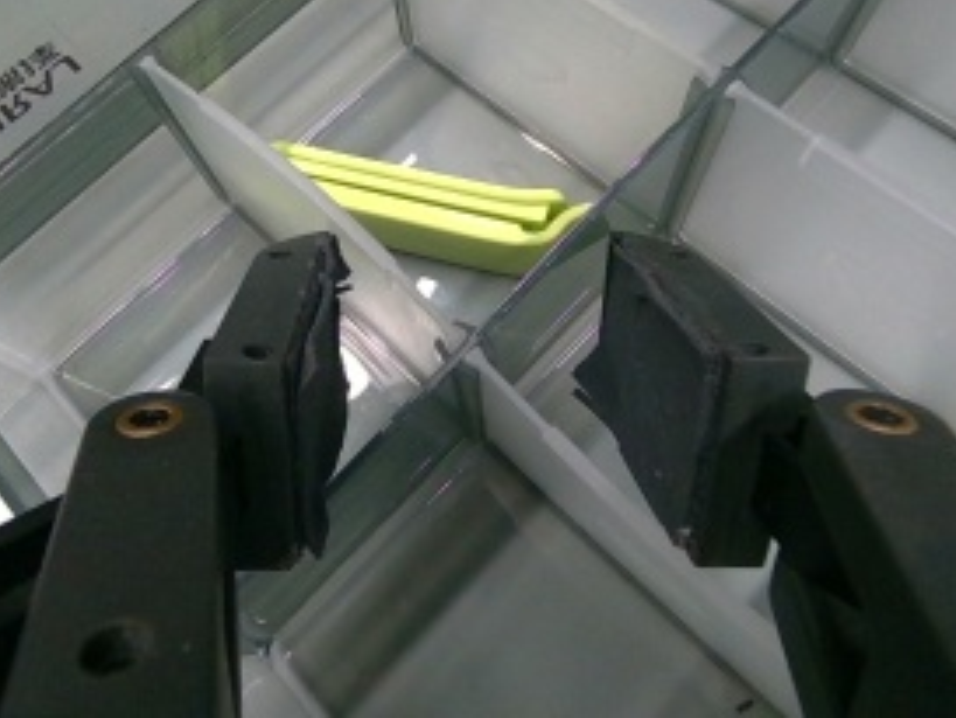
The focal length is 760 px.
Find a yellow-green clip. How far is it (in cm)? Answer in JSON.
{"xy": [485, 225], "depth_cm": 12.3}
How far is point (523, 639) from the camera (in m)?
0.113
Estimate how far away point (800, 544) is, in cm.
6.0
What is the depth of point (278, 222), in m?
0.124
